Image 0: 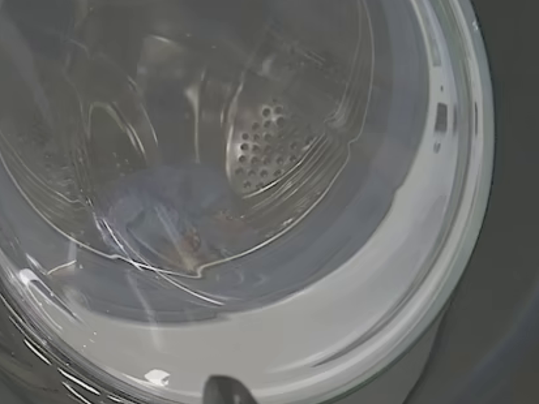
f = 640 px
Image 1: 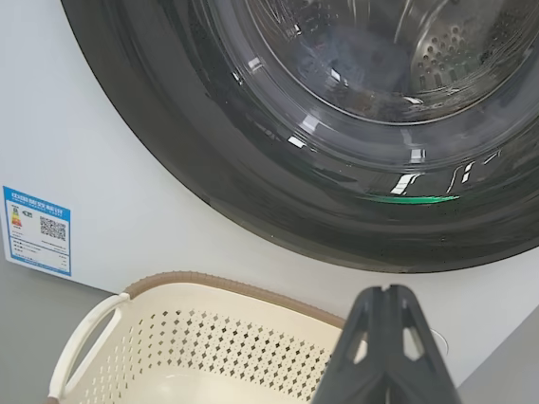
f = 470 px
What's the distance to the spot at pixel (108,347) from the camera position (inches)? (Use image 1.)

17.4

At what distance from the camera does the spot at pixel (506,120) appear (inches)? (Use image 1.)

13.5

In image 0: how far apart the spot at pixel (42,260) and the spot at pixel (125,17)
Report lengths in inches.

6.7

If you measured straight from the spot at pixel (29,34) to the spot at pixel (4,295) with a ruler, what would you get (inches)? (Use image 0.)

6.8

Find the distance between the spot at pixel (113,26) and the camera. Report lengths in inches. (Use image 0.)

15.5

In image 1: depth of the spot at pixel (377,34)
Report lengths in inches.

14.4

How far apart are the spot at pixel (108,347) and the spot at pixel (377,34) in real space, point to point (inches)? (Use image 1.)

13.8

